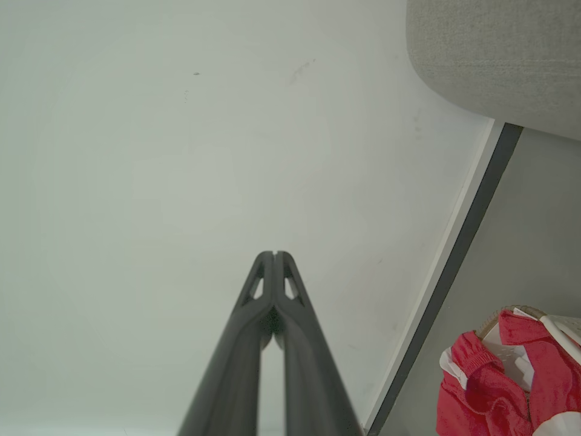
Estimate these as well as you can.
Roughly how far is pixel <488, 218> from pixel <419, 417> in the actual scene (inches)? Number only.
22.7

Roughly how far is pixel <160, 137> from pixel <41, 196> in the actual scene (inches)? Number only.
10.3

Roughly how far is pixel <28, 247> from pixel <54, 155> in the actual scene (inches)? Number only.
8.5

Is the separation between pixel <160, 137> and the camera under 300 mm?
No

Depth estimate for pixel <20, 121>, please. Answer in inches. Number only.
18.5

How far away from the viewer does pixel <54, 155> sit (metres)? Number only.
0.502

